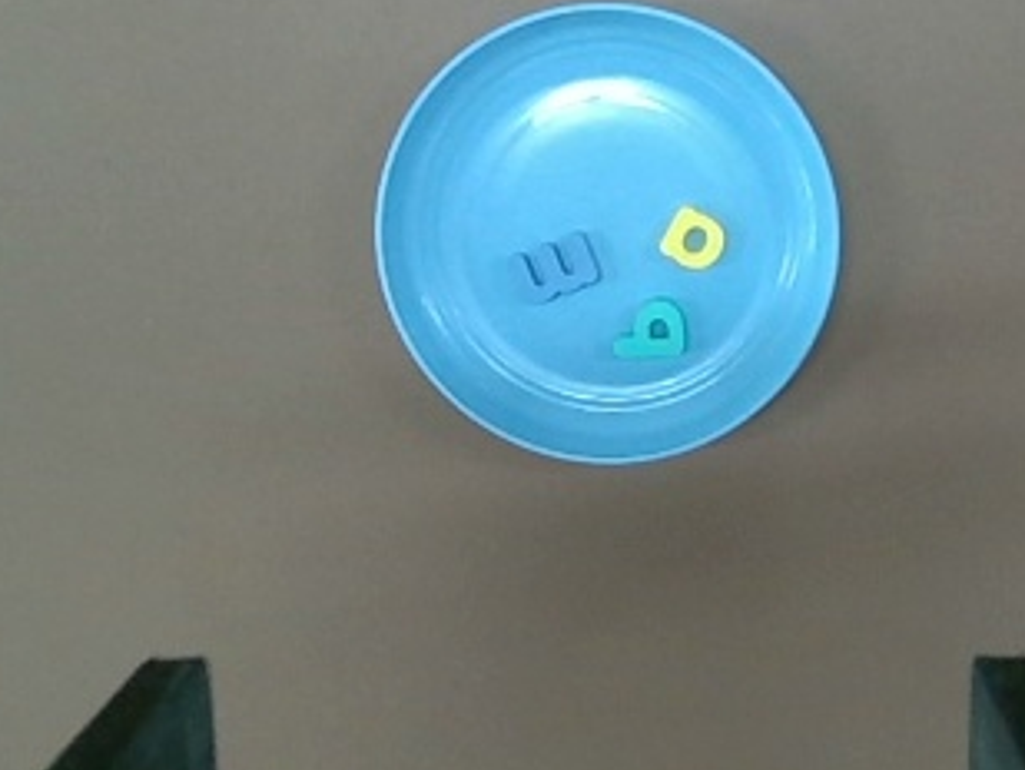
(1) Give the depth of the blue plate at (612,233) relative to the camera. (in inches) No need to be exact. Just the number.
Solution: 22
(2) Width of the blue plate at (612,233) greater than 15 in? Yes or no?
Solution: no
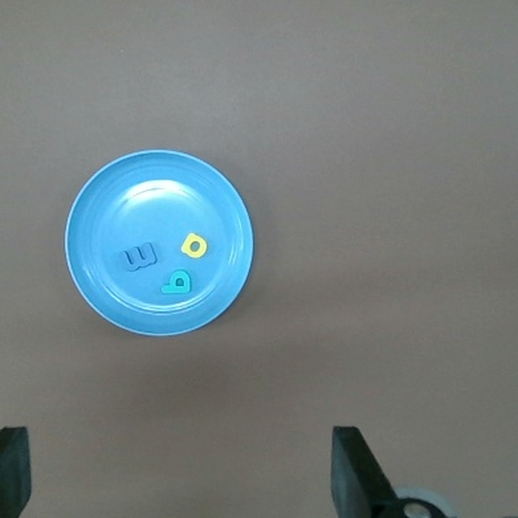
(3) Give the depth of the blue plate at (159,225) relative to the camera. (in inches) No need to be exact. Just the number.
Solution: 22
